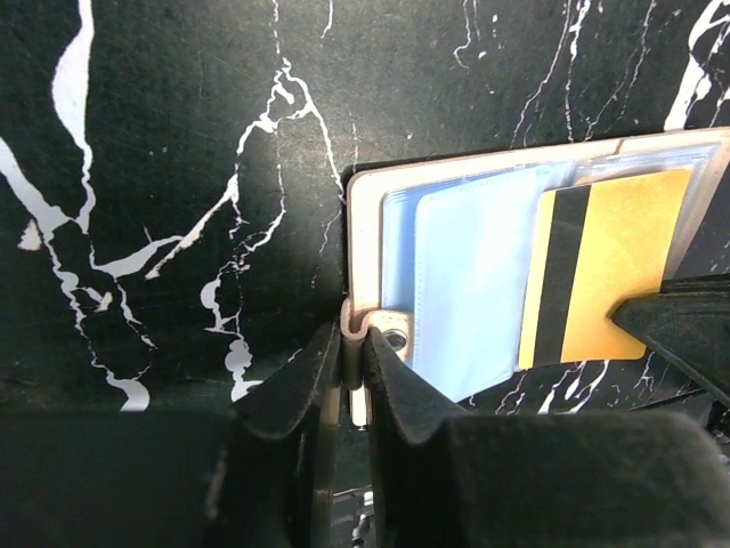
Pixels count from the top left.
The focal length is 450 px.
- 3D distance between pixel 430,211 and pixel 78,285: 9.9 centimetres
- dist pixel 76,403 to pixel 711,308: 21.5 centimetres
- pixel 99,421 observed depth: 3.3 centimetres
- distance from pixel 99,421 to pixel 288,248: 10.0 centimetres
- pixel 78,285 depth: 11.4 centimetres
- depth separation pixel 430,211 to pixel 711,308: 2.4 centimetres
